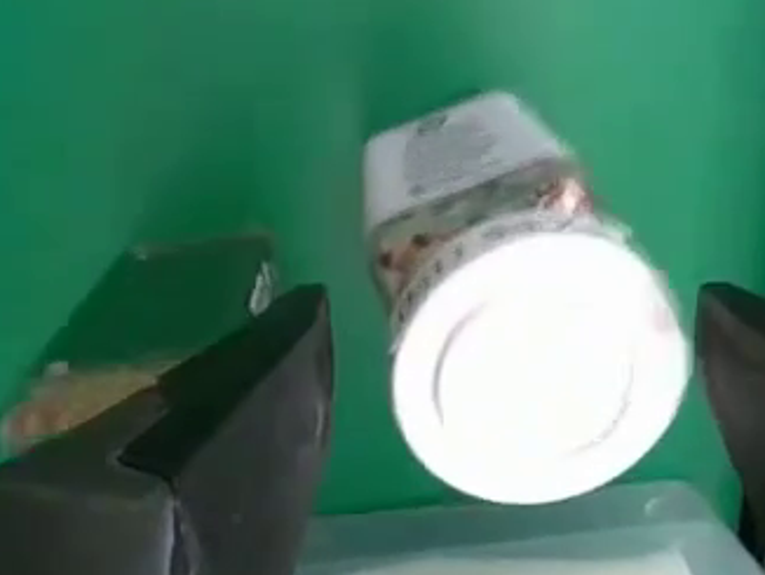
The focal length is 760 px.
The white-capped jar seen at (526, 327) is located 4 millimeters from the end effector's fingertips.
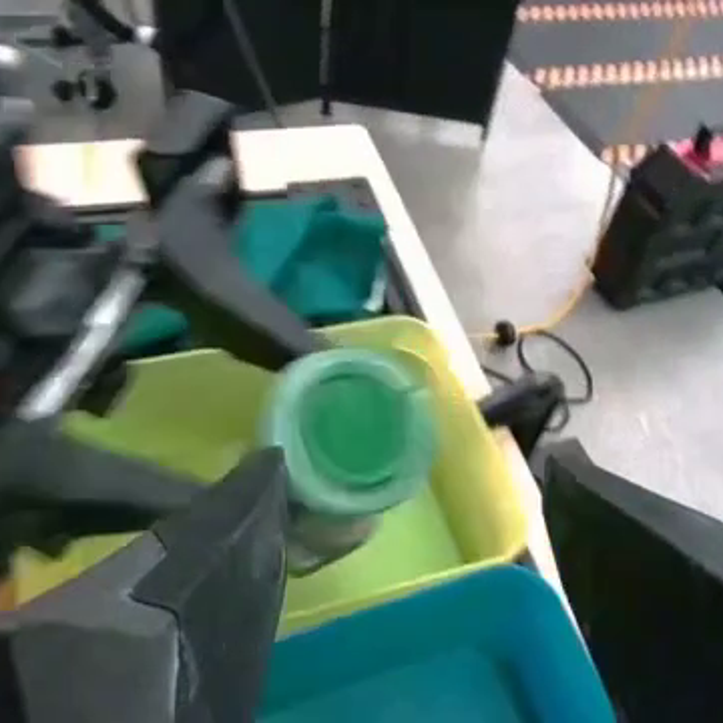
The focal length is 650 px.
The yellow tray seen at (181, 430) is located 232 millimeters from the end effector's fingertips.
